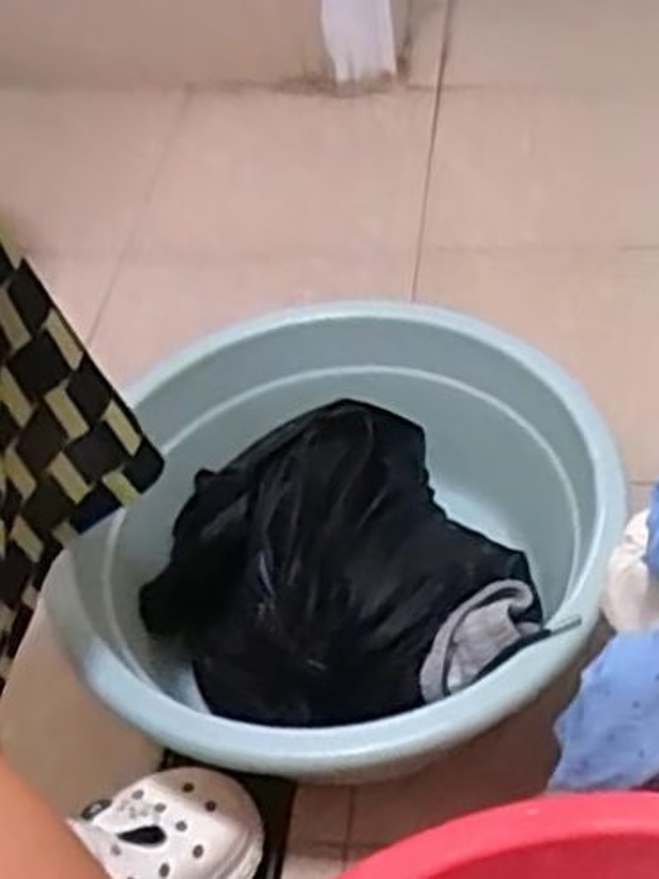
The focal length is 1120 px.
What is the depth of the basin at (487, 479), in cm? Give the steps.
Edge pixels: (45, 581), (606, 577)
Actual span ≈ 40.2 cm
Span in the image = √((606 - 45)² + (581 - 577)²) = 561 px
Depth = focal length · actual span / span in the image = 1120 · 40.2 / 561 = 80.3 cm
